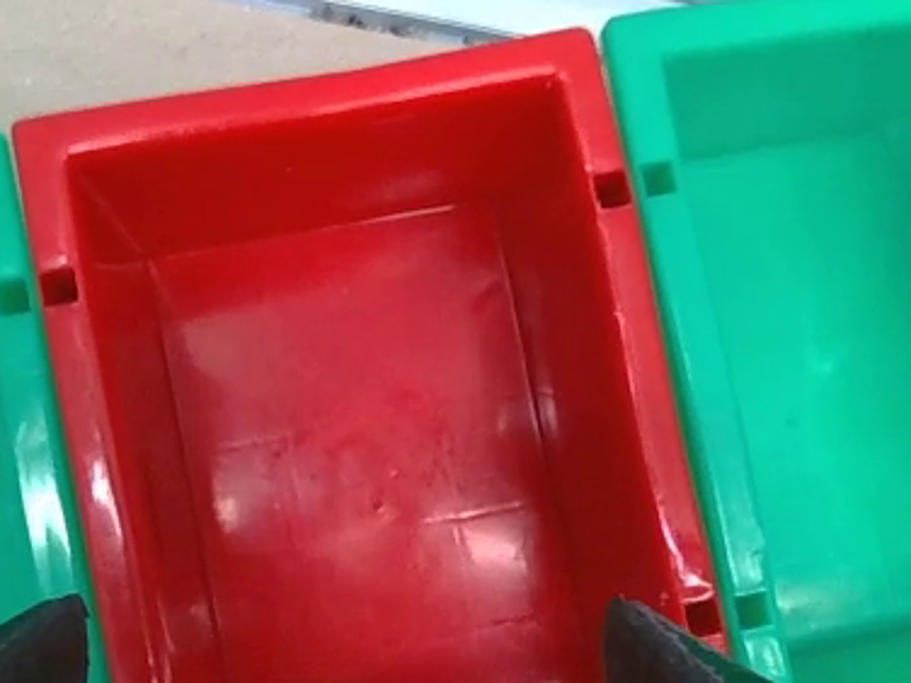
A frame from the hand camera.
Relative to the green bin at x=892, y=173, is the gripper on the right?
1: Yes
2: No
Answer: 2
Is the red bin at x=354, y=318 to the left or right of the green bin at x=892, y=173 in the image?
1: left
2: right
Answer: 1
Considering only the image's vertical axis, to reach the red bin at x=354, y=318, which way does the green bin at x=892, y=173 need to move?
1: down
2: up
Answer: 1
